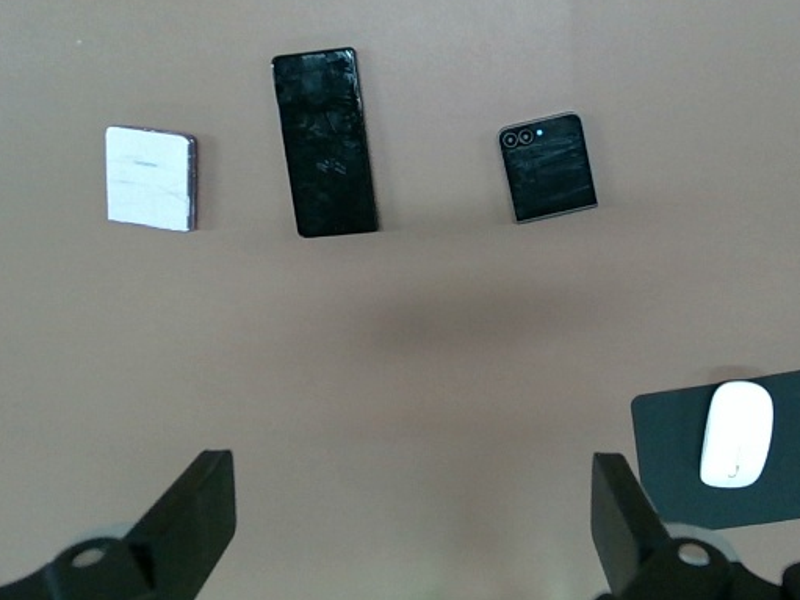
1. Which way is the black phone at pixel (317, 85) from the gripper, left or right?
In the photo, the black phone at pixel (317, 85) is found to the left of the gripper.
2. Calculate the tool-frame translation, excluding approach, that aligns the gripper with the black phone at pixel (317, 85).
The sideways and vertical offset from the gripper's axis to the black phone at pixel (317, 85) is 10.3 cm left and 15.8 cm up.
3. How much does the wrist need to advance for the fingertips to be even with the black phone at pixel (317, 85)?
Moving straight along its axis, the tool tip reaches the level of the black phone at pixel (317, 85) after 35.6 cm.
